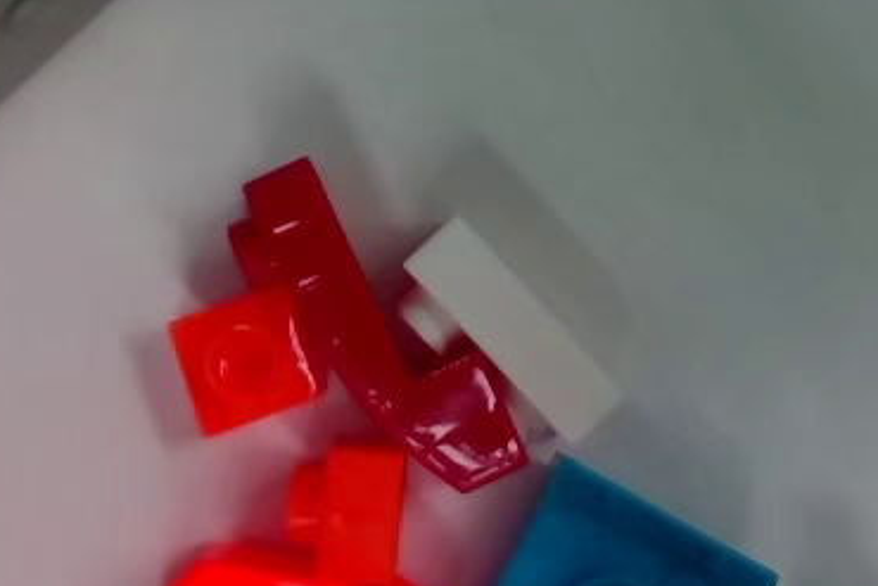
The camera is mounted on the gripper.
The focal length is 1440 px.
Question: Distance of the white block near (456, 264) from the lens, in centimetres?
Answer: 18.3 cm.

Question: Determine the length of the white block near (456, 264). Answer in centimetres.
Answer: 3.1 cm.

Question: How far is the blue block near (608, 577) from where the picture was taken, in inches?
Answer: 7.3 in.

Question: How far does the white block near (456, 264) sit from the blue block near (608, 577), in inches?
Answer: 1.8 in.

